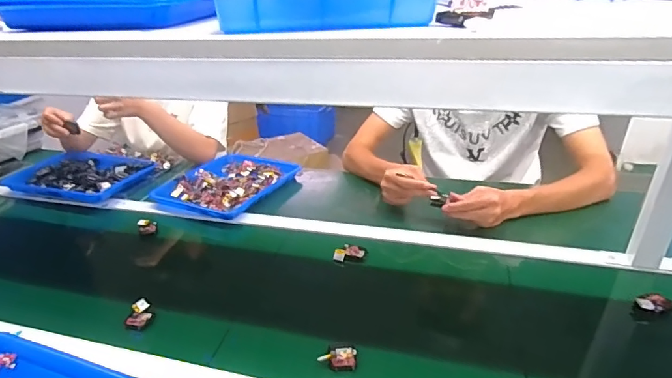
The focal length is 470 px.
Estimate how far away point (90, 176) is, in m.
1.140
